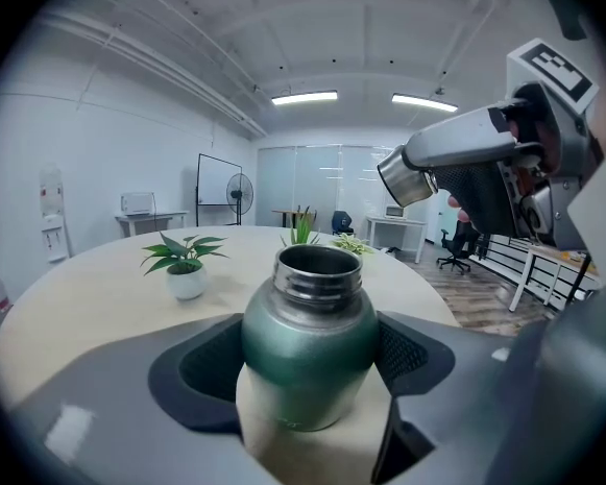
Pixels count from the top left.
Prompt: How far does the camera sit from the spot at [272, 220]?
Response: 400 centimeters

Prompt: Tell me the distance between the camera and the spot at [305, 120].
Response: 326 centimeters

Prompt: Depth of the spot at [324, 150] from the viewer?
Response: 331 centimeters

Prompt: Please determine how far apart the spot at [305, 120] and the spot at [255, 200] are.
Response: 243 centimeters

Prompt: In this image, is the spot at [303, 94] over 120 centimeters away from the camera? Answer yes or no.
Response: yes

